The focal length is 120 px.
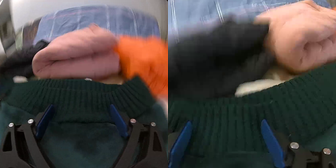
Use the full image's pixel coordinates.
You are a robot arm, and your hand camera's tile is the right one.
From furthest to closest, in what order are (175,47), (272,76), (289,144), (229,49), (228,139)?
(272,76)
(229,49)
(175,47)
(228,139)
(289,144)

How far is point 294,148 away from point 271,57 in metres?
0.142

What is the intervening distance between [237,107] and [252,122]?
0.087ft

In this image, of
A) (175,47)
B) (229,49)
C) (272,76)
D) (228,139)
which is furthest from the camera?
(272,76)

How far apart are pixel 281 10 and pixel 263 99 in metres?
0.195

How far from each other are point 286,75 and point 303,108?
3.07 inches

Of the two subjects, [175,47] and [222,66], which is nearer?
[175,47]

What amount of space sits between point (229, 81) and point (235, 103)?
0.113ft

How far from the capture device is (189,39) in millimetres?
136

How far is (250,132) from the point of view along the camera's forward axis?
0.110 metres

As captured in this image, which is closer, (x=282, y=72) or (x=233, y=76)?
(x=233, y=76)

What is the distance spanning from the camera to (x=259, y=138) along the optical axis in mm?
105

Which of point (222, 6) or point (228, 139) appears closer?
point (228, 139)

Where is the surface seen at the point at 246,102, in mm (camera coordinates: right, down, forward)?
(-6, 21, 141)

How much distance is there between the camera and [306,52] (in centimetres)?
17.7

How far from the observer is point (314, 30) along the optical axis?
0.549 feet

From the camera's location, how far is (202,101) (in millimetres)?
139

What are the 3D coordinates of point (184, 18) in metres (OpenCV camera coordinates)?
(-0.415, -0.445, 0.624)

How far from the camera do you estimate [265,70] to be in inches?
7.06

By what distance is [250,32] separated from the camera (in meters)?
0.180

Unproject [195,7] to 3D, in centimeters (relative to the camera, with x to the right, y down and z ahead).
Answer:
(-33.7, -51.9, 63.3)

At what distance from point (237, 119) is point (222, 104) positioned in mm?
28

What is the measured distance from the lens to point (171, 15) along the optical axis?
0.598m
